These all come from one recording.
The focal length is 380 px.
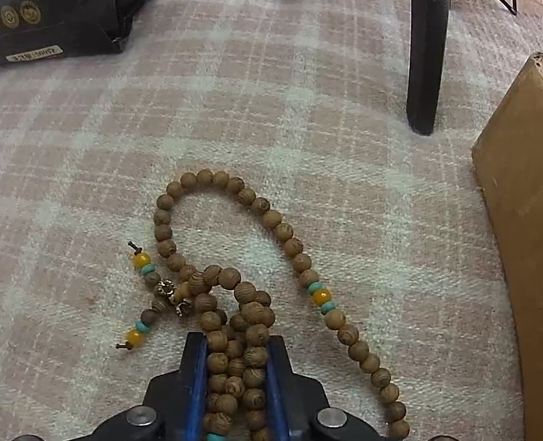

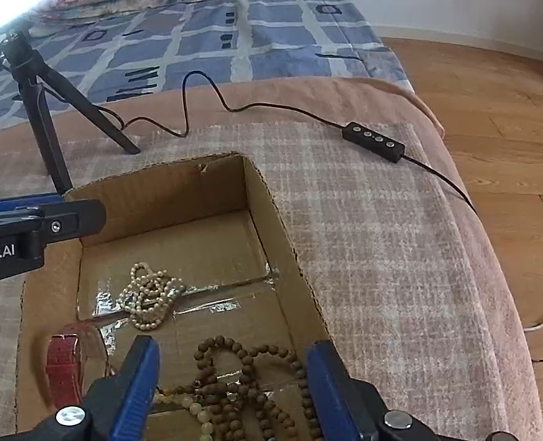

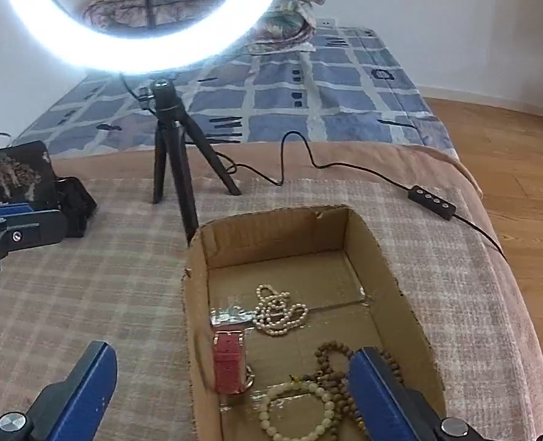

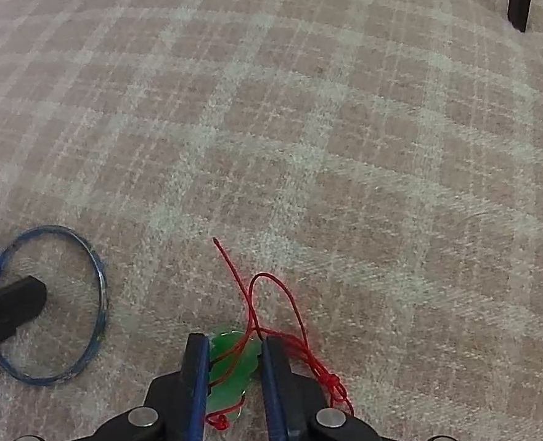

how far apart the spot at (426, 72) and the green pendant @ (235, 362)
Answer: 15.5cm.
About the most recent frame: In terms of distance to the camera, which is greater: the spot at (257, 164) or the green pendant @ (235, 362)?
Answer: The spot at (257, 164).
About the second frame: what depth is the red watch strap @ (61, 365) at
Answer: 18.0cm.
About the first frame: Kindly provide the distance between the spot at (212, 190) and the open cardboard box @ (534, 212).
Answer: 11.6cm.
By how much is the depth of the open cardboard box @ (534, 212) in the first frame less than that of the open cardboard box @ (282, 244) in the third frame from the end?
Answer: 14.6cm.
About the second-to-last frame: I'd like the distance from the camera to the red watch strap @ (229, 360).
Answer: 26.6cm.
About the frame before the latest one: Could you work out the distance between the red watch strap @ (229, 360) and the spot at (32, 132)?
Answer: 86.1cm.
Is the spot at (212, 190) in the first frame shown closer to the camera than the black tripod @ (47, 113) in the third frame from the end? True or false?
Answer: True.
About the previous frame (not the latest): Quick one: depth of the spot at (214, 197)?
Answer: 51.8cm.
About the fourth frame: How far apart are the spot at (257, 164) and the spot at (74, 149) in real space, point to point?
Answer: 8.9cm.
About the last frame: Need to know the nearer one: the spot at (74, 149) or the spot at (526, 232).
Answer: The spot at (526, 232).
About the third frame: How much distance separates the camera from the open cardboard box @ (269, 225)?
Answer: 39.2cm.
